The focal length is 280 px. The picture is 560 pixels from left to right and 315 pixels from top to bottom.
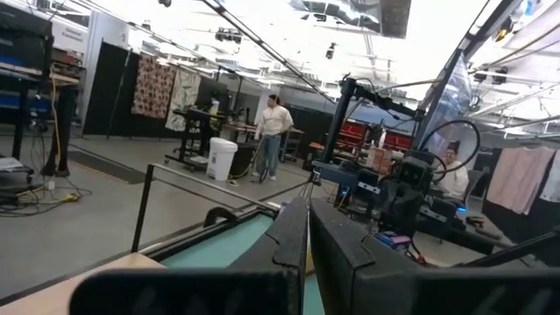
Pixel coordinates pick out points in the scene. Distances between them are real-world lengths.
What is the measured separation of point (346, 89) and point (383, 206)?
0.81m

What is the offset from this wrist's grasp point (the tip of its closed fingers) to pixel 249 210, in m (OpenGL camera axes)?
(-0.102, -0.121, -0.686)

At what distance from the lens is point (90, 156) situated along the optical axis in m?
4.14

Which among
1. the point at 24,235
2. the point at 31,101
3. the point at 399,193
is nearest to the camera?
the point at 399,193

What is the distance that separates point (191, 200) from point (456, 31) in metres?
3.76

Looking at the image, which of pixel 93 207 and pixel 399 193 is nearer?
pixel 399 193

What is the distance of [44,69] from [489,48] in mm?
4806

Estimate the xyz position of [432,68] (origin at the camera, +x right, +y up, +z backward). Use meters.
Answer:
(2.352, 1.436, -4.407)

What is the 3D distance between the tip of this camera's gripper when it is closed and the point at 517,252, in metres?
0.72

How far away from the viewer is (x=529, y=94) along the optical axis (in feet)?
12.23

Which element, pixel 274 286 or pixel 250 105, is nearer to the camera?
pixel 274 286

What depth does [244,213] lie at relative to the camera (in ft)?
2.51

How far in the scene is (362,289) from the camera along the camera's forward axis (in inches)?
2.14

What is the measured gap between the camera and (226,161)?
168.98 inches

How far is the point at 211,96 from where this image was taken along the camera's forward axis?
4.77 m

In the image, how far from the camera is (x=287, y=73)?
5281mm

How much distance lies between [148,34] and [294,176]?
12.335ft

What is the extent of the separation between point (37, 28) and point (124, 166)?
1923 millimetres

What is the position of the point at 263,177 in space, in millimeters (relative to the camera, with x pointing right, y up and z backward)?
(-312, -281, -4748)

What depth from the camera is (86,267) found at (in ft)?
5.95

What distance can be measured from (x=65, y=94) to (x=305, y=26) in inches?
142.53

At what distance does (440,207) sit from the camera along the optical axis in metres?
0.54

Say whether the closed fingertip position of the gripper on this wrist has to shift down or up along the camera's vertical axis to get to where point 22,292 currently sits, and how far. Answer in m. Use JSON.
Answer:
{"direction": "down", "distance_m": 0.692}

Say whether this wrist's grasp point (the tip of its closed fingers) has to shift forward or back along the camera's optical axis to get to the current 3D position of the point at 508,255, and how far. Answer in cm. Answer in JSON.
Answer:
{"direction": "forward", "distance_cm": 50.0}

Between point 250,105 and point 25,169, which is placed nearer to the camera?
point 25,169

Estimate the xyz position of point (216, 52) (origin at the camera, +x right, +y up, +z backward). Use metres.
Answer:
(-1.253, 2.041, -5.370)

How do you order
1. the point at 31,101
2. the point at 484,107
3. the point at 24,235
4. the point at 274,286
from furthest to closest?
1. the point at 484,107
2. the point at 31,101
3. the point at 24,235
4. the point at 274,286
